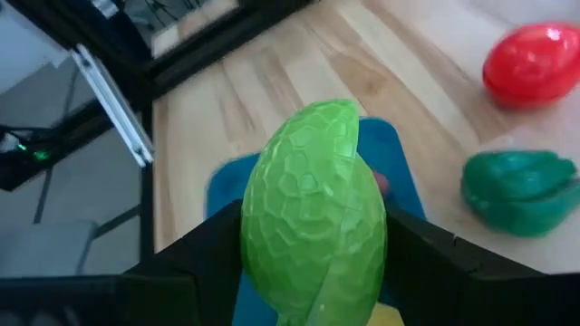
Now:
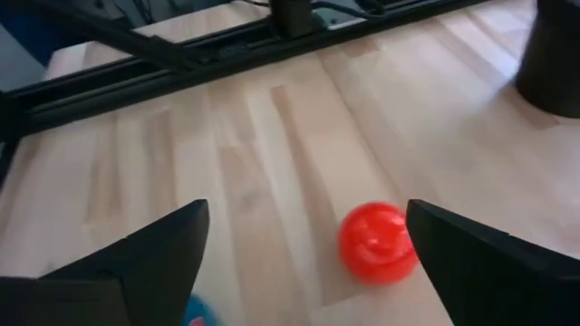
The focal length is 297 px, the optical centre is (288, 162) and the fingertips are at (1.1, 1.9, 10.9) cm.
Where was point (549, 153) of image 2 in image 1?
out of view
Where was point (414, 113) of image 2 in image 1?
out of view
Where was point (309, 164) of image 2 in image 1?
[422, 40]
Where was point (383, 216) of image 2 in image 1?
[536, 35]
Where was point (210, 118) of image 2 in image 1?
[310, 38]
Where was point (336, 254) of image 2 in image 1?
[481, 98]
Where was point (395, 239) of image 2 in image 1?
[555, 53]
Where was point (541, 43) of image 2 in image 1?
out of view
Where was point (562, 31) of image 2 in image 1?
out of view
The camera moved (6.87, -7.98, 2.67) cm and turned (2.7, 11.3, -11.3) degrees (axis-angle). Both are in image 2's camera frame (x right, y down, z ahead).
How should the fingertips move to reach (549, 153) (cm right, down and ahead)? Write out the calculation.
Same point in image 1: out of view, so can't triangulate
Estimated depth ≈ 24.7 cm
Right of the camera ≈ 22.1 cm
Down from the camera ≈ -0.8 cm
From the fingertips = (right, down, depth) − fingertips = (22.1, -0.8, 24.7) − (1.1, 1.9, 10.9) = (21.0, -2.7, 13.8) cm
If I closed now, would that point be between the fingertips? no
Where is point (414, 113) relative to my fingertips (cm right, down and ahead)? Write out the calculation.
Same point in image 1: out of view, so can't triangulate
Estimated depth ≈ 29.2 cm
Right of the camera = (x − centre x) × depth ÷ focal length = (414 − 288) × 29.2 ÷ 297 = 12.4 cm
Down from the camera = (y − centre y) × depth ÷ focal length = (113 − 162) × 29.2 ÷ 297 = -4.8 cm
From the fingertips = (right, down, depth) − fingertips = (12.4, -4.8, 29.2) − (1.1, 1.9, 10.9) = (11.3, -6.7, 18.3) cm
If I closed now, would that point be between the fingertips? no
